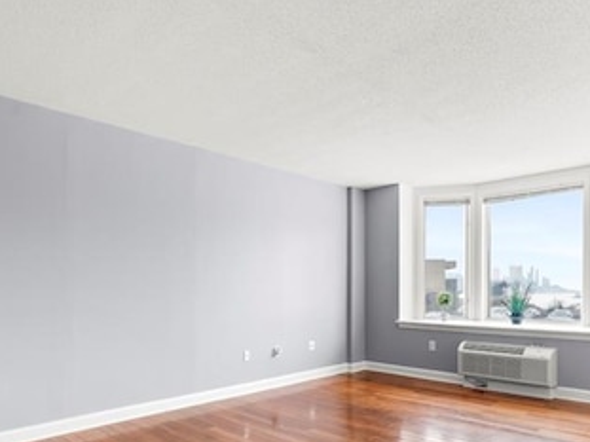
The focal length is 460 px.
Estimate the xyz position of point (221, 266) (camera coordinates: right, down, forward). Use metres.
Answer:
(-0.75, 0.51, 4.72)

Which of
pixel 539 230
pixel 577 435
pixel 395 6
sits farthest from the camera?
pixel 539 230

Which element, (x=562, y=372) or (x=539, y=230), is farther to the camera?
(x=539, y=230)

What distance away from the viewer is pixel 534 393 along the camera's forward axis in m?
4.37

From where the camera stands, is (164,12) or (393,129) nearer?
(164,12)

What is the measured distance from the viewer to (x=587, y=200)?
4.88 meters

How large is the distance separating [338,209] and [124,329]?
10.6ft

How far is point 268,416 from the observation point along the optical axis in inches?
151

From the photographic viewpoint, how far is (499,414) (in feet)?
12.4

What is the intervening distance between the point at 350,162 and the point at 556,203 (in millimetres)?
2484

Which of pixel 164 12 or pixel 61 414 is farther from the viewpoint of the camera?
pixel 61 414

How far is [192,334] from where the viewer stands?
4.36 meters

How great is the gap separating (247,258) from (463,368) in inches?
107

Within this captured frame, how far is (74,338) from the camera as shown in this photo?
3643 mm

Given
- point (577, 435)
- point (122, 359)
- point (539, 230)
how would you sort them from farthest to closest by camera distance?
point (539, 230)
point (122, 359)
point (577, 435)

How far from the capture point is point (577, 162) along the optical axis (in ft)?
15.8

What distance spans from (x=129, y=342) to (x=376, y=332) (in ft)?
10.9

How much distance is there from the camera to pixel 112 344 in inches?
151

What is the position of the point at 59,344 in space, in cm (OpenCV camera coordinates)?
(-183, 99, 357)

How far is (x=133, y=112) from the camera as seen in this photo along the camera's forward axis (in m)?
3.81

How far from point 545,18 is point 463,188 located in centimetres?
382

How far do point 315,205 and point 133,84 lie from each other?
300cm

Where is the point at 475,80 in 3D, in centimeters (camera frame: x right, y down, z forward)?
(118, -88, 307)
